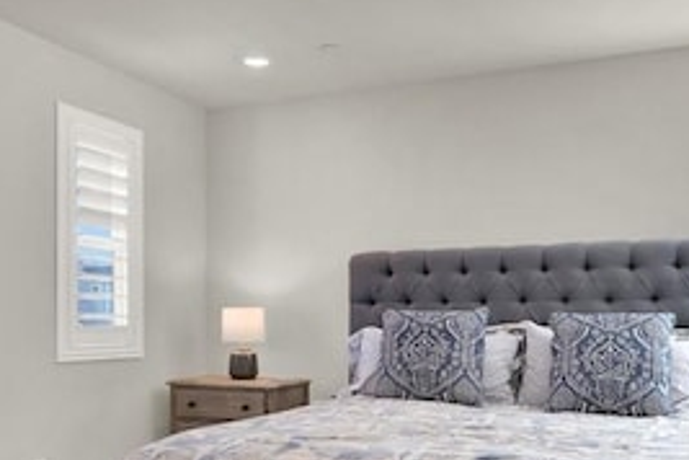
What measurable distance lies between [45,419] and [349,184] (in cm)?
235

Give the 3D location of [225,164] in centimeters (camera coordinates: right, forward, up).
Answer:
(-83, 548, 43)

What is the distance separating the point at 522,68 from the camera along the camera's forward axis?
187 inches

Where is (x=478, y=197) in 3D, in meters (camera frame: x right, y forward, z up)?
(0.79, 4.78, 0.17)

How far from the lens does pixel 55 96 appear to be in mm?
4230

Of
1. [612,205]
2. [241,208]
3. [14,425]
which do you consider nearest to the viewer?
[14,425]

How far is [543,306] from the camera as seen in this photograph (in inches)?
169

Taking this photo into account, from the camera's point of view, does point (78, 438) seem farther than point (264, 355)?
No

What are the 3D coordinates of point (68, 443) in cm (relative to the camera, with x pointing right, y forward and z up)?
(-150, 409, -116)

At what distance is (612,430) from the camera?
9.26 feet

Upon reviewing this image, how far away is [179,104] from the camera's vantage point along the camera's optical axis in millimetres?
5286

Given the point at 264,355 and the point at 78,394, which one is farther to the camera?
the point at 264,355

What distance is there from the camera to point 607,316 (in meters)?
3.68

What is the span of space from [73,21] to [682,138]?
321 cm

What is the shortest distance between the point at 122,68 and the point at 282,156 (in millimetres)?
1190

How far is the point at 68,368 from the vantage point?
13.6ft

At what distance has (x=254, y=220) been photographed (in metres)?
5.36

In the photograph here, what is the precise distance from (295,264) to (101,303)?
52.7 inches

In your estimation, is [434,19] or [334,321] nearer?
[434,19]

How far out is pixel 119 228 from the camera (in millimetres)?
4620

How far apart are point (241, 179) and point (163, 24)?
5.27 ft

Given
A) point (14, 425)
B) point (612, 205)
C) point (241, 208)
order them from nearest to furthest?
point (14, 425) < point (612, 205) < point (241, 208)

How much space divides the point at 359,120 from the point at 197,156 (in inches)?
45.8
